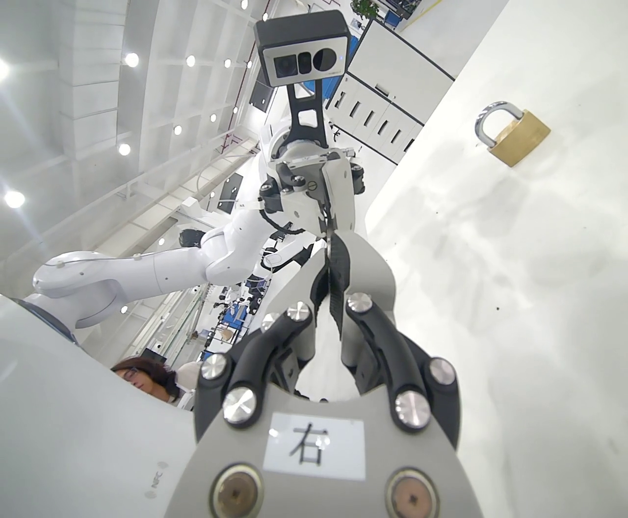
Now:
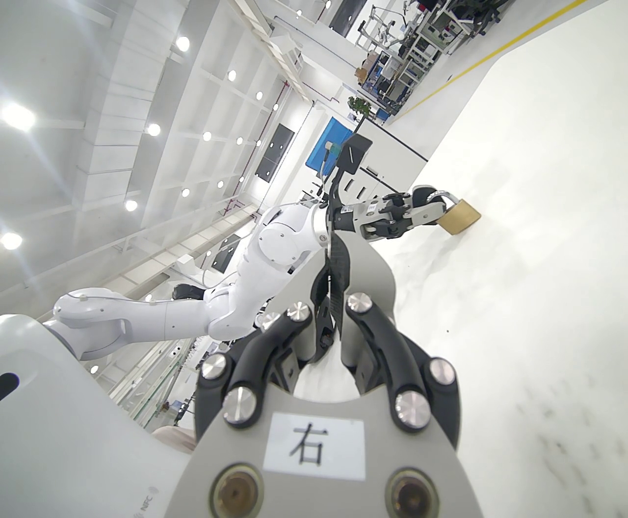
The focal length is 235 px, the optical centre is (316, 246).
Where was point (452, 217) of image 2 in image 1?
[513, 137]
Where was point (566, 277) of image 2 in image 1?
out of view
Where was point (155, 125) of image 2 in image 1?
[133, 54]
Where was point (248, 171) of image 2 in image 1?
[242, 100]
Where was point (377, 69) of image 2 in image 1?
out of view
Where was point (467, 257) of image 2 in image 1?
[532, 202]
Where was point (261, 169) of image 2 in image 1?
[256, 97]
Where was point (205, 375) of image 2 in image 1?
on the gripper
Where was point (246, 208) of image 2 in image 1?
[244, 143]
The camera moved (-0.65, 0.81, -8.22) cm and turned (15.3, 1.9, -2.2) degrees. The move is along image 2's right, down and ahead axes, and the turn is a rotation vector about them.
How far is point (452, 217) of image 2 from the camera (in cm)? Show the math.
In image 1: (513, 137)
Lens distortion: too large to triangulate
Depth by eye: about 30.7 cm
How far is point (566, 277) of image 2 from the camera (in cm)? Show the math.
In image 1: out of view, so can't triangulate
Depth by eye: about 16.5 cm
